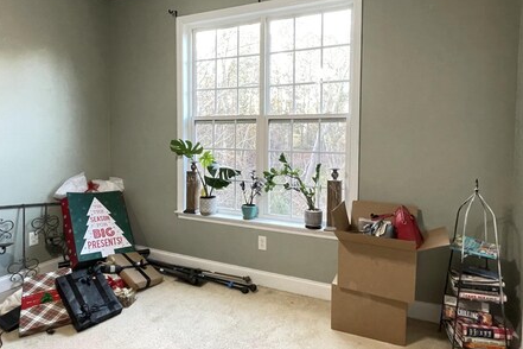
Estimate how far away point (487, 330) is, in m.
1.80
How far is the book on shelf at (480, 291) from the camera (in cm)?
183.6
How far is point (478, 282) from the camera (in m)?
1.86
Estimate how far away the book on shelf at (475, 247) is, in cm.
185.0
